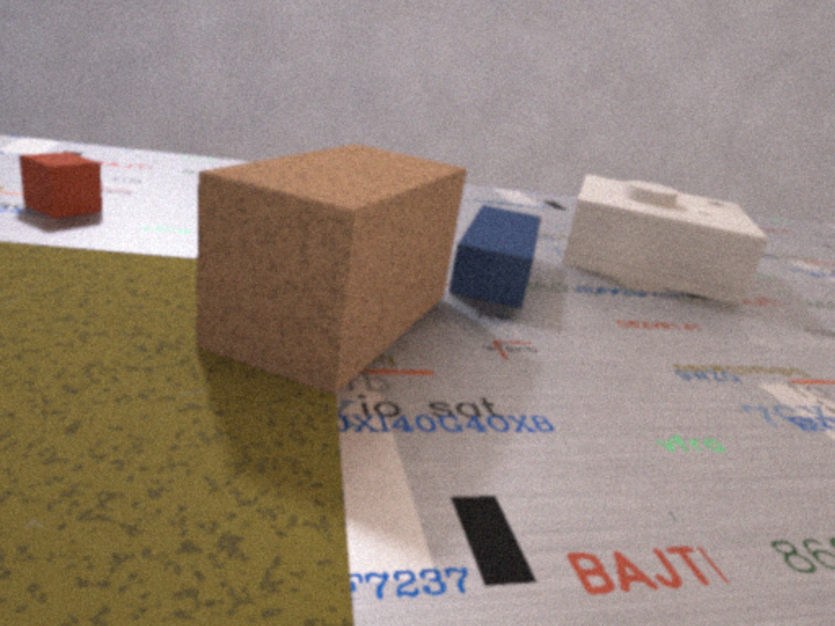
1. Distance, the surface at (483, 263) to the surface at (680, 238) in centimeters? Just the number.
14.1
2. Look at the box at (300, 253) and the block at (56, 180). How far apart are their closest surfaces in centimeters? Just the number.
14.5
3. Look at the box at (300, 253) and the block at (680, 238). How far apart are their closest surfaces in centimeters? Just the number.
12.1
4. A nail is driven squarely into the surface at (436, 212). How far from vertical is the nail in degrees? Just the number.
90
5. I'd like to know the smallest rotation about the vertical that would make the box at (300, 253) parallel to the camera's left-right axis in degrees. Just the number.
68
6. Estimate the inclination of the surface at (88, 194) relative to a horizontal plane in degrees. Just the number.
90
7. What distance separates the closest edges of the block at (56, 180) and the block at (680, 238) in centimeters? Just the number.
27.6
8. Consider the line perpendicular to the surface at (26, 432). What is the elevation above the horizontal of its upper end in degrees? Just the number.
90
